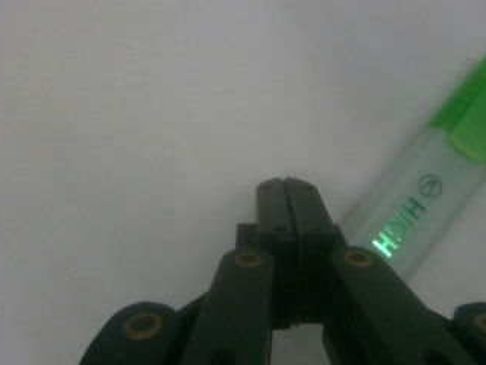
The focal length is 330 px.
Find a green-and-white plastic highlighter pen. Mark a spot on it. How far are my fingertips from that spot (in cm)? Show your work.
Where the fingertips would meet: pixel (279, 201), depth ≈ 11.2 cm
Green-and-white plastic highlighter pen: pixel (404, 215), depth ≈ 11.4 cm
Forward = object depth − fingertip depth = 11.4 − 11.2 = 0.2 cm
Right of the fingertips ≈ 4.4 cm
Down from the fingertips ≈ 0.5 cm
Straight-line distance = √(forward² + right² + down²) = √(0.2² + 4.4² + 0.5²) = 4.4 cm
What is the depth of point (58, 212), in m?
0.119
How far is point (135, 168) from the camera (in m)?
0.121
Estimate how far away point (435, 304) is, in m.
0.110
